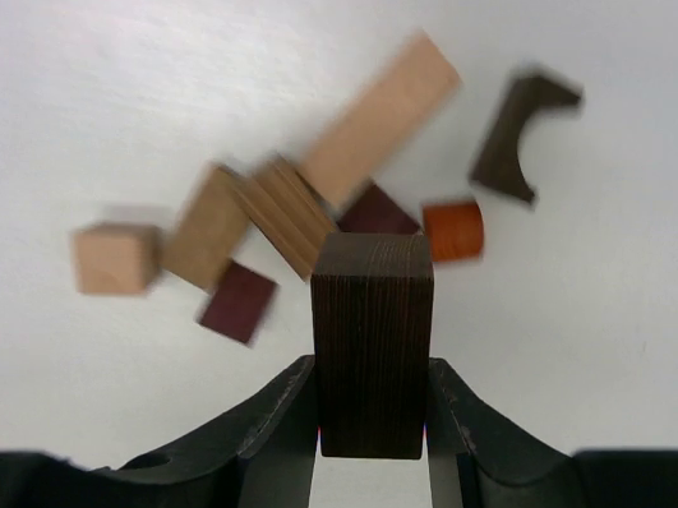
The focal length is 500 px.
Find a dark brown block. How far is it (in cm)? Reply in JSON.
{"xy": [373, 280], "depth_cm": 11.5}
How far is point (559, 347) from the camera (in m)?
0.324
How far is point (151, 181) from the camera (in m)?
0.254
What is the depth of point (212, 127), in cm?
25.0
